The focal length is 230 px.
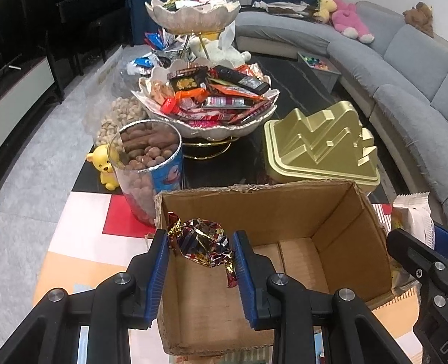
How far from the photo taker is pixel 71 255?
11.65 inches

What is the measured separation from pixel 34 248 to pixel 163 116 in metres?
0.81

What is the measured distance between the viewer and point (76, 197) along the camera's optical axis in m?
0.37

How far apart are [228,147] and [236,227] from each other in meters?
0.24

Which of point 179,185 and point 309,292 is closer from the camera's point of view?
point 309,292

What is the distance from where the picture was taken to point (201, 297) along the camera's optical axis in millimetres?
279

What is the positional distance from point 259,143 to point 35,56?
162.9 centimetres

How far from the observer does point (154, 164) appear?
1.030 ft

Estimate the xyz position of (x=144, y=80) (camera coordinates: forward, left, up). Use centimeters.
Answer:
(40.2, 15.7, 20.5)

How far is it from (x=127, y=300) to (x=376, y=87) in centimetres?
138.9

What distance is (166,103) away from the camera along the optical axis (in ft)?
1.21

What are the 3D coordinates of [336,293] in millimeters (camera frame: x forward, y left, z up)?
(70, -43, -42)

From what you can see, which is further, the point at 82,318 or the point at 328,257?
the point at 328,257

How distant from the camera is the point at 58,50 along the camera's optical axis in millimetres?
1100

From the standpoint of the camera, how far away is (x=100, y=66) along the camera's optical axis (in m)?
1.66

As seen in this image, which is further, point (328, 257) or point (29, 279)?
point (29, 279)

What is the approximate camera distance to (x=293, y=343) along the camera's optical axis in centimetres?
5.1
